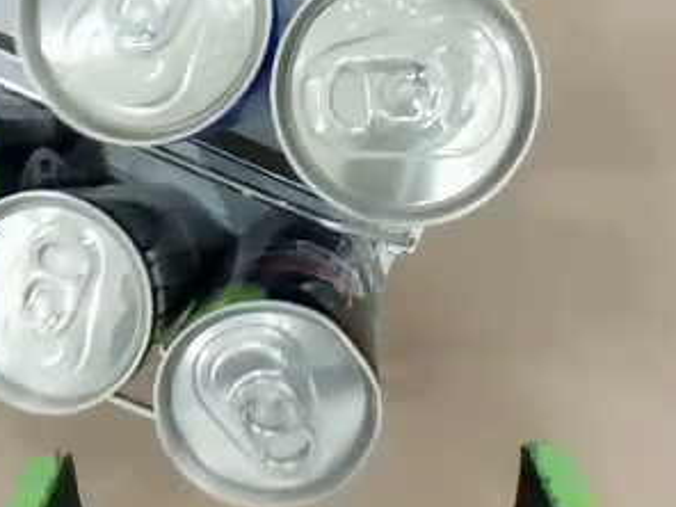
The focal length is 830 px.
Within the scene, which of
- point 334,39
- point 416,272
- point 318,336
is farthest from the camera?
point 416,272

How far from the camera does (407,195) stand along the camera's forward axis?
0.515 ft

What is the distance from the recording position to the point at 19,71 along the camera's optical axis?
28.8cm

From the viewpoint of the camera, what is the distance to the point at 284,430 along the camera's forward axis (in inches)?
7.32

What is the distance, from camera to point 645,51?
0.944ft

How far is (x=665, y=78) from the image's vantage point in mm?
290

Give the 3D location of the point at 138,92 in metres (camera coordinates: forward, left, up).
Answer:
(0.155, 0.039, 0.031)

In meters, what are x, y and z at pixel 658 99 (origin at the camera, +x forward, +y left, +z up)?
(0.292, -0.122, 0.057)

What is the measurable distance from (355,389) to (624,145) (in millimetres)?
168

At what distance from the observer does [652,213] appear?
0.986ft

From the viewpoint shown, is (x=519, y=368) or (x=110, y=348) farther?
(x=519, y=368)

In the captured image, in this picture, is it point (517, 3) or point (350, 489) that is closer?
point (517, 3)

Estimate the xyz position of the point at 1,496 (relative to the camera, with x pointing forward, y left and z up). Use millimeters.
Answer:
(329, 146, -108)

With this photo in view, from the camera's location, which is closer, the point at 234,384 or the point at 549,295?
the point at 234,384

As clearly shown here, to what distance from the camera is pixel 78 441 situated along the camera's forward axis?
323 millimetres

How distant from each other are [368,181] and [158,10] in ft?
0.17

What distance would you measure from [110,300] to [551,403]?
19.8 centimetres

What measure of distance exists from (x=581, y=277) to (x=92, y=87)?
0.21 metres

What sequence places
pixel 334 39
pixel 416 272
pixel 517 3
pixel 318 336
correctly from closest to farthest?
pixel 334 39, pixel 318 336, pixel 517 3, pixel 416 272

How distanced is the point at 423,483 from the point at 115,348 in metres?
0.18

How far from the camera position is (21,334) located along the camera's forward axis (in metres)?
0.18

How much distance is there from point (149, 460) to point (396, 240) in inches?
5.32

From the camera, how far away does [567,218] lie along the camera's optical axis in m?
0.30
